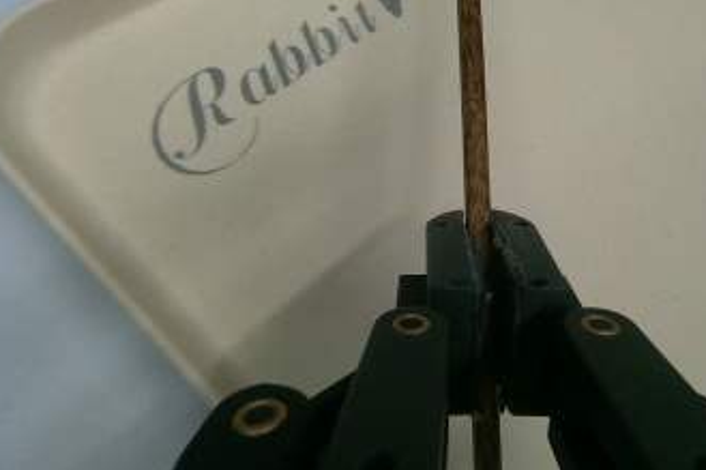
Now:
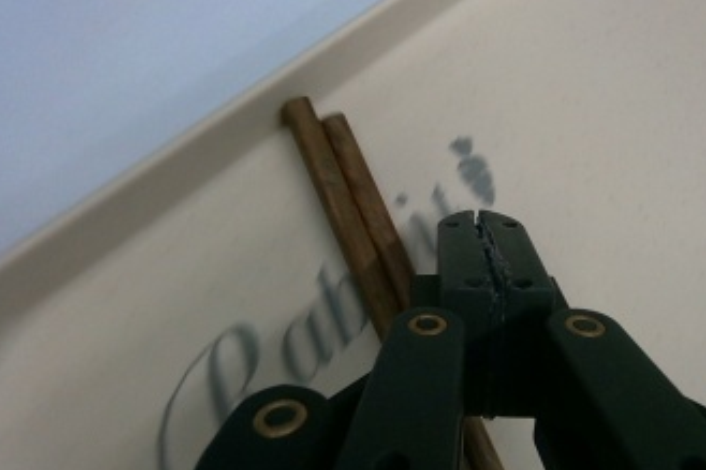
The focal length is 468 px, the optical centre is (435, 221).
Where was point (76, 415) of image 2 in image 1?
[97, 105]
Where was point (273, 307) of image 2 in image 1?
[236, 60]
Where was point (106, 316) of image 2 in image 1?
[118, 53]
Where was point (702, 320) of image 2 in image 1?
[551, 99]
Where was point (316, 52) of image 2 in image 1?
out of view
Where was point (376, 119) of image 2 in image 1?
out of view
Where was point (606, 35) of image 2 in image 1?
out of view
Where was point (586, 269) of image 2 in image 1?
hidden
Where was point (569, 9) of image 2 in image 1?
out of view
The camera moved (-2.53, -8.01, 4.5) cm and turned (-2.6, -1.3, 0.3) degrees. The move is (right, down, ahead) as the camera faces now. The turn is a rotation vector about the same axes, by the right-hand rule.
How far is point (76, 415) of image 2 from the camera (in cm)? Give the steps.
Same point in image 1: (97, 105)
Lens distortion: small
Without the rotation = (97, 105) rotated by (2.6, 1.3, -0.3) degrees = (108, 86)
Disparity in y = 86 - 415 = -329 px
Pixels from centre = 86 - 221 = -135 px
Depth = (focal length · move down - pixels from centre · move ahead) / disparity = (468 · (-8.01) - (-135) · 4.5) / (-329) = (-3748.68 - (-607.5)) / (-329) = -3141.18 / (-329) = 9.5 cm
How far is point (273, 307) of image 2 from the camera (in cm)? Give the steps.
Same point in image 1: (236, 60)
Lens distortion: small
Without the rotation = (236, 60) rotated by (2.6, 1.3, -0.3) degrees = (244, 39)
Disparity in y = 39 - 307 = -268 px
Pixels from centre = 39 - 221 = -182 px
Depth = (focal length · move down - pixels from centre · move ahead) / disparity = (468 · (-8.01) - (-182) · 4.5) / (-268) = (-3748.68 - (-819)) / (-268) = -2929.68 / (-268) = 10.9 cm
